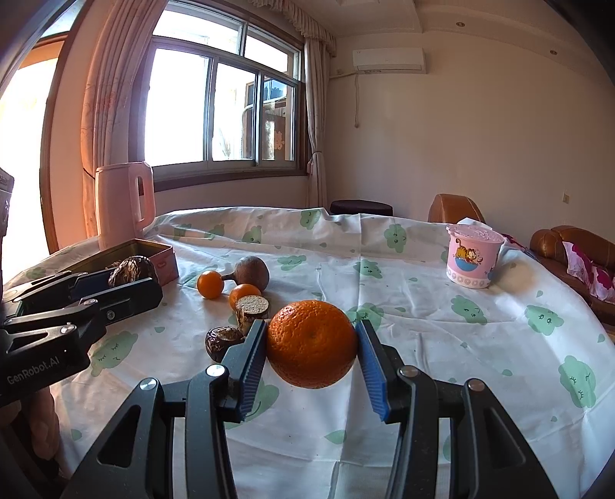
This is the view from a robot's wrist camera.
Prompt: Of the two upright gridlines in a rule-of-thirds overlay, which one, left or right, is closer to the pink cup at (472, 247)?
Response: right

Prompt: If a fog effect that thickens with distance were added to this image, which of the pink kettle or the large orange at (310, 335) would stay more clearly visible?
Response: the large orange

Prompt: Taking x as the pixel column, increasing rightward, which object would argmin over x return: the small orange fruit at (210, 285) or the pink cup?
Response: the small orange fruit

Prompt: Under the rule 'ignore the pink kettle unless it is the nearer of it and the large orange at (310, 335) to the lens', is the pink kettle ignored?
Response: yes

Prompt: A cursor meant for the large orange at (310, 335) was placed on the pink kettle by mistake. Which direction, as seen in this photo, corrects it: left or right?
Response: right

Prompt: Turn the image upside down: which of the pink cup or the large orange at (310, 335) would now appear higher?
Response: the large orange

